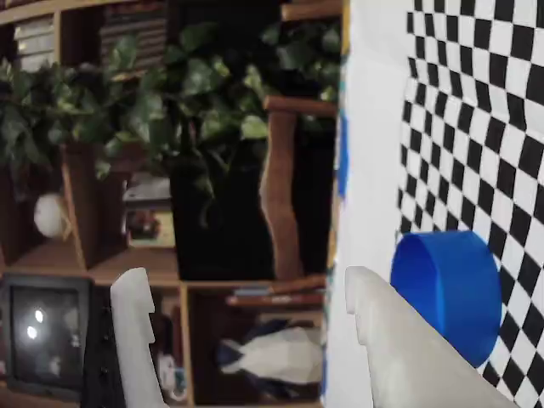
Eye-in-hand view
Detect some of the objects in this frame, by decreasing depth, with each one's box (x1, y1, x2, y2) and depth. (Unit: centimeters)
book: [226, 293, 325, 307]; 145.4 cm
white round ornament: [34, 194, 71, 240]; 130.6 cm
book: [123, 172, 171, 208]; 123.3 cm
book: [101, 42, 166, 63]; 114.2 cm
book: [101, 27, 166, 47]; 113.9 cm
book: [99, 18, 167, 37]; 113.7 cm
book: [16, 52, 55, 72]; 110.8 cm
book: [17, 33, 54, 55]; 109.0 cm
book: [14, 17, 54, 40]; 106.7 cm
green leafy plant: [0, 22, 340, 200]; 95.5 cm
checkered cloth: [398, 0, 544, 408]; 28.3 cm
blue plastic cup: [391, 231, 502, 367]; 25.3 cm

